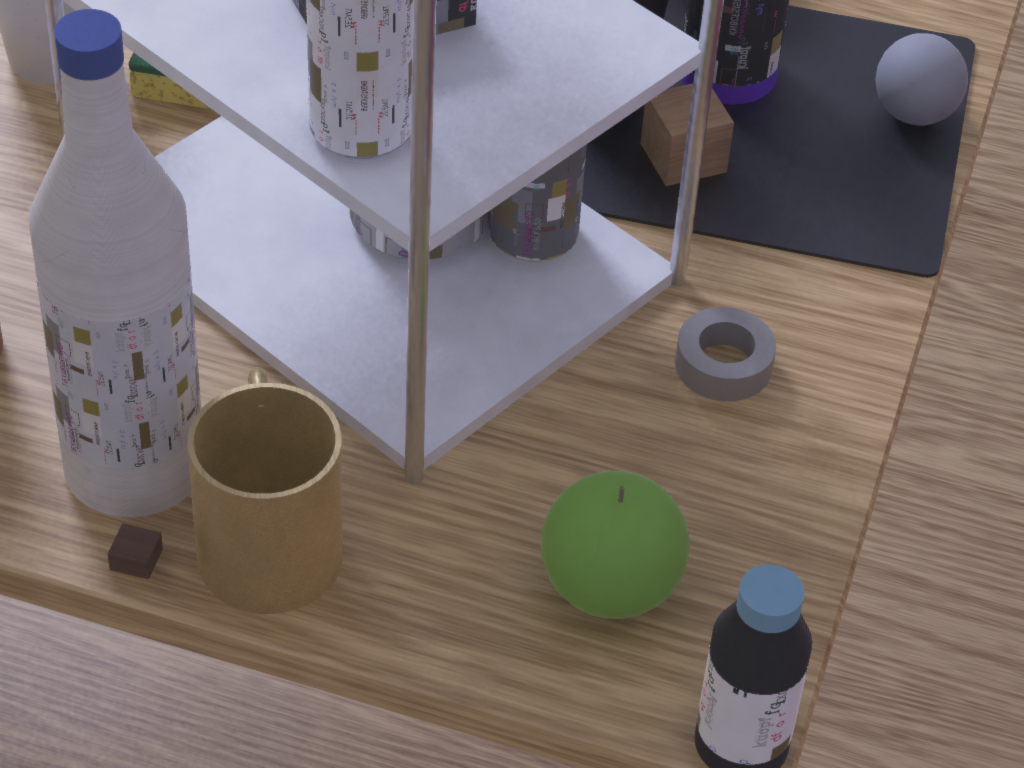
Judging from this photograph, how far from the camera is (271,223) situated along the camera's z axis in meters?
1.445

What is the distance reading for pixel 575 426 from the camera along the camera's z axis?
1.362m

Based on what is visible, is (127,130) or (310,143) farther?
(310,143)

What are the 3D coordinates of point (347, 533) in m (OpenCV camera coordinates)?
(-0.087, 0.079, 1.304)

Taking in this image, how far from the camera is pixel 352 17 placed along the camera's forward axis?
116.9 centimetres

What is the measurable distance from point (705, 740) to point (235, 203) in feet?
1.500

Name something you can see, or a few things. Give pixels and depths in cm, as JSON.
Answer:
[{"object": "mug", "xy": [271, 530], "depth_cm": 121.6}, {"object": "bottle", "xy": [755, 673], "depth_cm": 114.6}]

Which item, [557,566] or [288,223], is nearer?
[557,566]

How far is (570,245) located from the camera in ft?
4.701

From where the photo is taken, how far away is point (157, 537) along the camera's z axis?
50.35 inches

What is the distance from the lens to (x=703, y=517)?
1.322 m

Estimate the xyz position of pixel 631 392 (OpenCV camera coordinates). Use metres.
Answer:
(0.067, 0.005, 1.381)

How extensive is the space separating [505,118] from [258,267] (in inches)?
8.71

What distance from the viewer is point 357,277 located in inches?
55.84

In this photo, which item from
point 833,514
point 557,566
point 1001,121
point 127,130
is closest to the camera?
point 127,130

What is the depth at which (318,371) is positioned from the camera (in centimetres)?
136.7

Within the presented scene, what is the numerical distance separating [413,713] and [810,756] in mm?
1038

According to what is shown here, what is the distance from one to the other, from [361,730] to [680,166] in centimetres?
89.6
